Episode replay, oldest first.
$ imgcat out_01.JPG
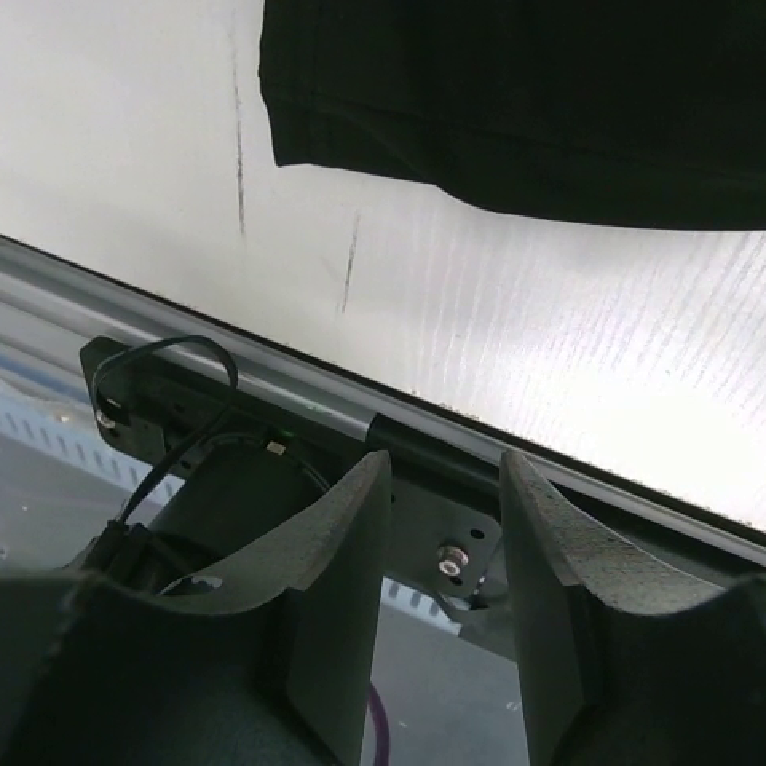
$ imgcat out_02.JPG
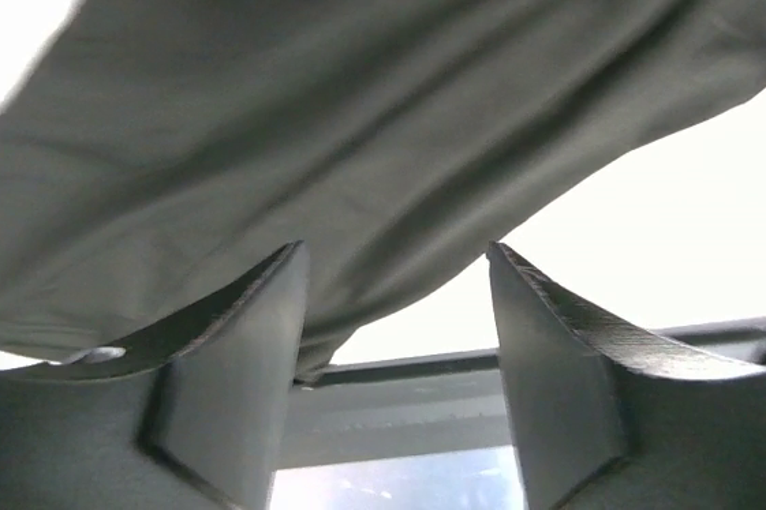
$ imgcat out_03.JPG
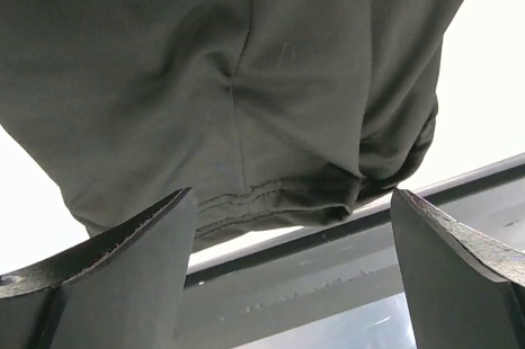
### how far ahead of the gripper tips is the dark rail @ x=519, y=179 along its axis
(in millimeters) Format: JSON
{"estimate_mm": 101}

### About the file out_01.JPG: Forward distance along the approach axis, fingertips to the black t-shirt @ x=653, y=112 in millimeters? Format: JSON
{"estimate_mm": 60}

